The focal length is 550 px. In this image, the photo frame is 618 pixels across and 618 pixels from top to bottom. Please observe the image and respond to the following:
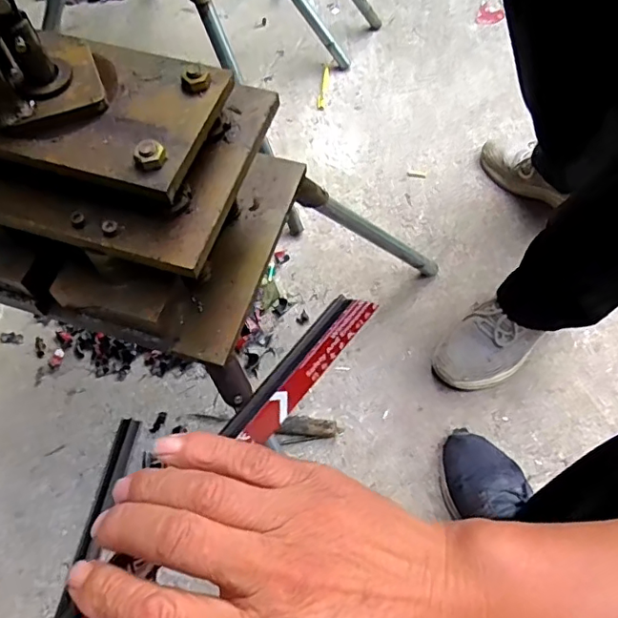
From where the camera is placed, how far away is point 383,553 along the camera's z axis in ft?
0.755

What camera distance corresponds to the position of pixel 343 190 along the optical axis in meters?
1.045

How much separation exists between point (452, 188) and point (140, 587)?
37.24 inches

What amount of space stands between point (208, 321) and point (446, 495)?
435 millimetres

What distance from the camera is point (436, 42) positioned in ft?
4.058

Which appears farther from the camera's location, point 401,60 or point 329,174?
point 401,60

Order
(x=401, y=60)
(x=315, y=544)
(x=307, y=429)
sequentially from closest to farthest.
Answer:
1. (x=315, y=544)
2. (x=307, y=429)
3. (x=401, y=60)

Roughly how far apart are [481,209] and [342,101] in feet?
1.274

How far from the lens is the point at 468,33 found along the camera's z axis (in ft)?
4.069

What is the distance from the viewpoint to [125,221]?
459 millimetres

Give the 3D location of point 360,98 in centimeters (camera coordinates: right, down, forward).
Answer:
(10.9, -44.8, 116.2)

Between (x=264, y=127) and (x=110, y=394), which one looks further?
(x=110, y=394)

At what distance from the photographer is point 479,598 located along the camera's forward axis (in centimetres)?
22.8

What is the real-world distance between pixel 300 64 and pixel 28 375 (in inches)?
33.47

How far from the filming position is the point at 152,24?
1.336 metres

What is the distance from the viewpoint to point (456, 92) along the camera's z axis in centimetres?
115.8

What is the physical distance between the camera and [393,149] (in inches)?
42.73

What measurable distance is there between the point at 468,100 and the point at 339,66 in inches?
11.50

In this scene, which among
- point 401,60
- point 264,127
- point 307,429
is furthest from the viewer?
point 401,60

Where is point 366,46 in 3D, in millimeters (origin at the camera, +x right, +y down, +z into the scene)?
(131, -597, 1238)

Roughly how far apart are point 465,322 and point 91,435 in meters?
0.603

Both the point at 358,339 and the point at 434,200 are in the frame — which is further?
the point at 434,200

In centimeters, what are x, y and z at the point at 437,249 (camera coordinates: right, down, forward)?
(22.8, -10.6, 96.9)
